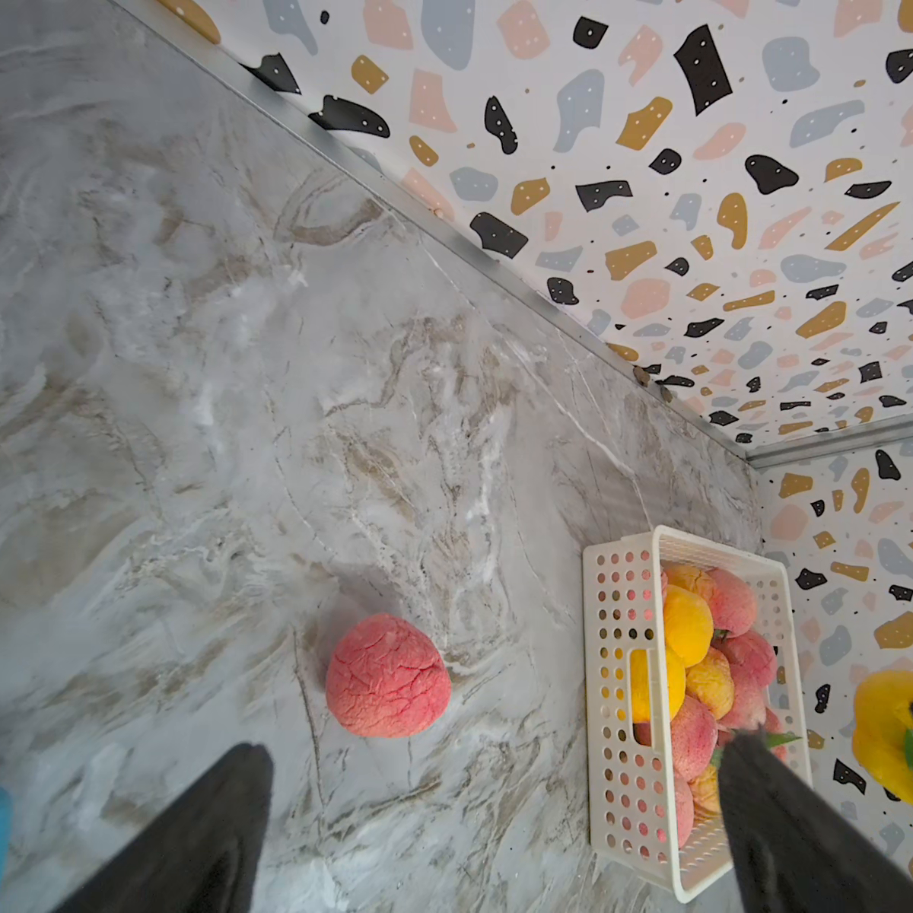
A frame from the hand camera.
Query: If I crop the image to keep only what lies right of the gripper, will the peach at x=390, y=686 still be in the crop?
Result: No.
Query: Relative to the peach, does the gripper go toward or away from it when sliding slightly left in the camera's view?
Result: Toward.
